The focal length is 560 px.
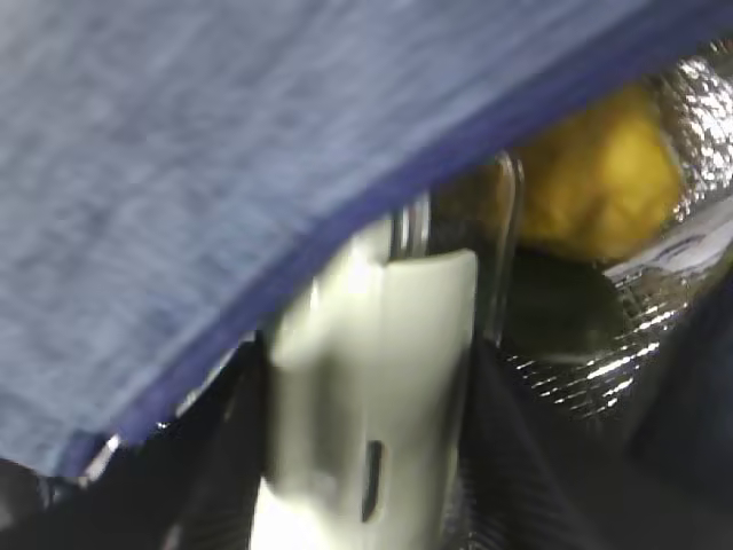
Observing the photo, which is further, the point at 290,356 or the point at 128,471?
the point at 290,356

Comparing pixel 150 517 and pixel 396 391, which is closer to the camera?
pixel 150 517

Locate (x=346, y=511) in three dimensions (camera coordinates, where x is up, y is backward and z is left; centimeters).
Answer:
(-4.7, -10.3, 0.4)

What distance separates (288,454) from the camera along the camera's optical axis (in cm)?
10.2

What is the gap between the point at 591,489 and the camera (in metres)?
0.067

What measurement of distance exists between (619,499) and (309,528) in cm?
6.0

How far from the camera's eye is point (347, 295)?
9.3cm

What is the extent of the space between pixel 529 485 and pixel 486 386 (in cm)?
2.2

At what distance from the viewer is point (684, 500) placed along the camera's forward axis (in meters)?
0.065

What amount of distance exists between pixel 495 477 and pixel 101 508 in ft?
0.200

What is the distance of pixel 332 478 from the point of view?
101 millimetres

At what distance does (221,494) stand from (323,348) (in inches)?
1.06

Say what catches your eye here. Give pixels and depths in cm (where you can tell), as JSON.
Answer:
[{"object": "pear", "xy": [596, 172]}, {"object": "lunch box", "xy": [367, 390], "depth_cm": 9.5}, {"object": "cucumber", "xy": [561, 315]}]

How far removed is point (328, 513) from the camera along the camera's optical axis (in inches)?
4.06

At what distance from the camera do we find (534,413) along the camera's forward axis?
0.283 feet

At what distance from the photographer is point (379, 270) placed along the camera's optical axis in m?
0.091

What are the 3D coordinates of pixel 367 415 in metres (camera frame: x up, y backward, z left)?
(-0.028, -0.096, 0.000)
